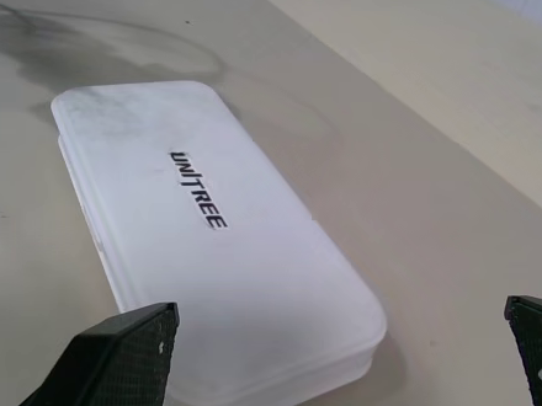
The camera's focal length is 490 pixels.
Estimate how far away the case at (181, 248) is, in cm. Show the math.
True size ~ 8.5 cm
Endpoints: (108, 279), (299, 199)
Apparent size = sqrt((299 - 108)**2 + (279 - 199)**2) = 207 px
Distance = focal length * true size / apparent size = 490 * 8.5 / 207 = 20.1 cm
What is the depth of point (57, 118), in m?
0.233
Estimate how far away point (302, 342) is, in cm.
16.0
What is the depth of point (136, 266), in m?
0.173
